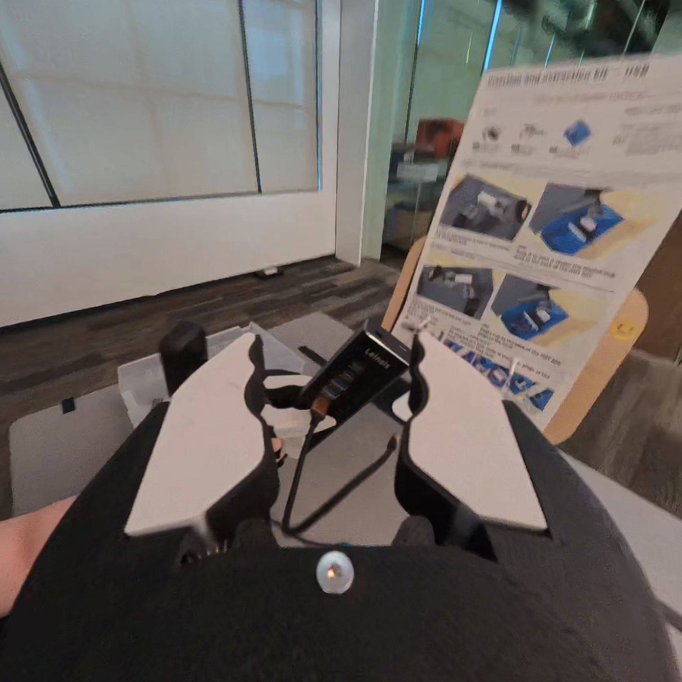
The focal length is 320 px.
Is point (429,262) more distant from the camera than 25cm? yes
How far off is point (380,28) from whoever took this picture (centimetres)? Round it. 294cm
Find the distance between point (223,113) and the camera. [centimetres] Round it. 265cm
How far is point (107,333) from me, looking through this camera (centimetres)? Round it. 224cm
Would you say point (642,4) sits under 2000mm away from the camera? no
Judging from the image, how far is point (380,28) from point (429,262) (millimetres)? 3581mm
